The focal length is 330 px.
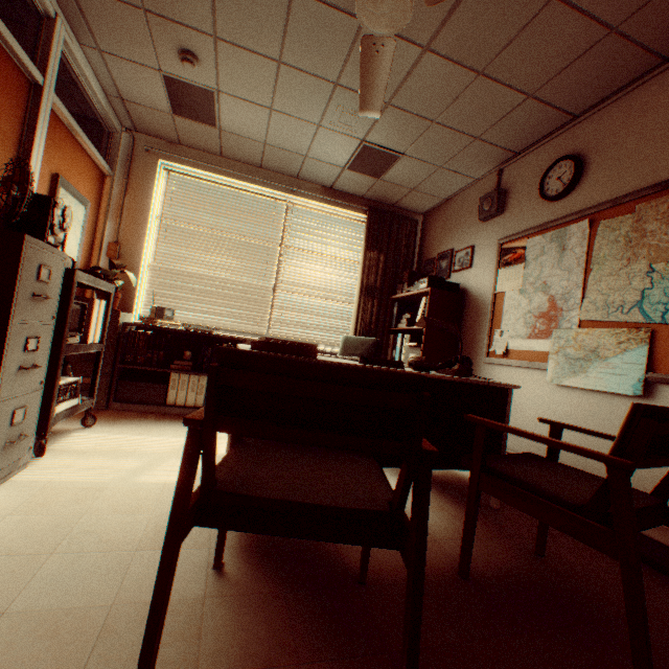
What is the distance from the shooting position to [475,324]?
13.4ft

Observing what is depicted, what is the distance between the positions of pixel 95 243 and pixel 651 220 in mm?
5660

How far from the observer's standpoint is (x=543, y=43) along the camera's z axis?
8.14 feet

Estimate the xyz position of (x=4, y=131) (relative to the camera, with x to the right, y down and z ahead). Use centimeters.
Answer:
(-245, -151, 249)

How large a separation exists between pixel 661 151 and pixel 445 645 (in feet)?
11.3

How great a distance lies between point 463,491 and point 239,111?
14.8 ft

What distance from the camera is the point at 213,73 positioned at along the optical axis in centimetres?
323

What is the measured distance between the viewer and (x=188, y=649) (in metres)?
1.14

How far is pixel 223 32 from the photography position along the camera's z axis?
278 centimetres

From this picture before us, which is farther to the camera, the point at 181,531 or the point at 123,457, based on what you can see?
the point at 123,457

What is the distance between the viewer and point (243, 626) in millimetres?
1261

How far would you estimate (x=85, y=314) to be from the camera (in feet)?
9.41

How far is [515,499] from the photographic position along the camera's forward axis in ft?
5.14

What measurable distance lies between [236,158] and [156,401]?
3.47 meters

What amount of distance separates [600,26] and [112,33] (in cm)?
388

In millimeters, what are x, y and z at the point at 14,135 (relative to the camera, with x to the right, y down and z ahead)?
(-2479, -1541, 2588)

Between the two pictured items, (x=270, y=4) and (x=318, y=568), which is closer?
(x=318, y=568)

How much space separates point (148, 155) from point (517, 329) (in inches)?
200

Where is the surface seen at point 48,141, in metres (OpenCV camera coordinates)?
(-2.58, -1.74, 3.02)

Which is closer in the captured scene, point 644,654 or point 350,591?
point 644,654

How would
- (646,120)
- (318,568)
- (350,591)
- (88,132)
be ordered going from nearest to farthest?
(350,591) < (318,568) < (646,120) < (88,132)

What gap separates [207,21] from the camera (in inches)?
106

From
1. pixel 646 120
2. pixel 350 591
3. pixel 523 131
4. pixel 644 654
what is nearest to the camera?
pixel 644 654
